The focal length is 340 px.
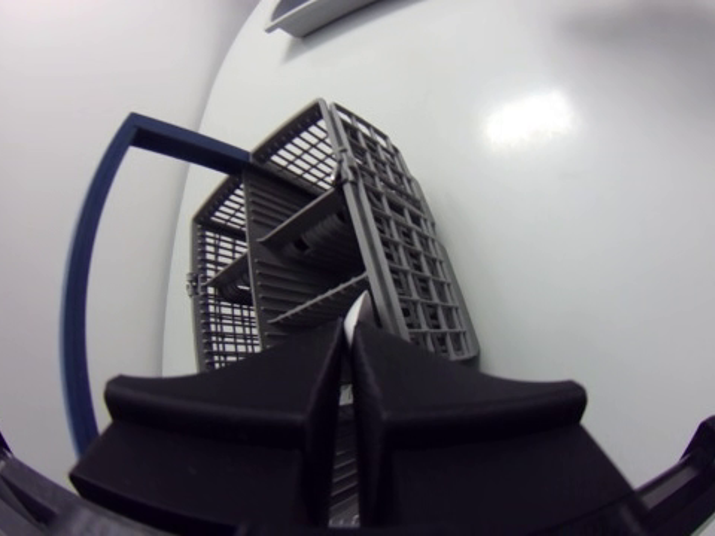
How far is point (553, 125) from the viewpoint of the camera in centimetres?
20.2

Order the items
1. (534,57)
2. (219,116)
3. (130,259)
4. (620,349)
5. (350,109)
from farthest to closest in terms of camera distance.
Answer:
(219,116), (130,259), (350,109), (534,57), (620,349)

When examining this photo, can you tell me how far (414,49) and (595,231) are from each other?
0.250 meters

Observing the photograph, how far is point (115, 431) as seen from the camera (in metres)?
0.037

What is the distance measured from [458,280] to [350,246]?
3.25 inches

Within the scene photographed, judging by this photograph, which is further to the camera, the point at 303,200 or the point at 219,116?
the point at 219,116

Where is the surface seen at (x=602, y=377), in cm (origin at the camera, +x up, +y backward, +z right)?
(-7.1, -16.1, 15.1)

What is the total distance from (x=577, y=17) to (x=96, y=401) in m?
0.796

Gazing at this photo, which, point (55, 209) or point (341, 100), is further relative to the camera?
point (55, 209)

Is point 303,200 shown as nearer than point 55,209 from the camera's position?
Yes

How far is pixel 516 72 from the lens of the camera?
0.224 metres

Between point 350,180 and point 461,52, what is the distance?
220mm

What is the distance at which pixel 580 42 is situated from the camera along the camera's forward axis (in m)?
0.187

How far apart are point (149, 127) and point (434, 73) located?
9.83 inches

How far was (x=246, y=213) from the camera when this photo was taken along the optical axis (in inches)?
7.62

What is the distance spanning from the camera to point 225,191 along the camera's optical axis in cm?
22.7

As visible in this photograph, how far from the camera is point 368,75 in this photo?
1.062 feet

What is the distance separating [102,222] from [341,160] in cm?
51.3

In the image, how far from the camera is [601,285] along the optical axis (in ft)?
0.564

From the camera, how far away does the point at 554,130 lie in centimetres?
20.1

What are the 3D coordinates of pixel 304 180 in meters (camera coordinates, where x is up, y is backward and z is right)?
(0.064, -0.241, -0.039)

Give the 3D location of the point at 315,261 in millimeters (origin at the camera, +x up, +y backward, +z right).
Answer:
(4, -213, -27)

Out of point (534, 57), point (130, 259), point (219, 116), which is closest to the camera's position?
point (534, 57)
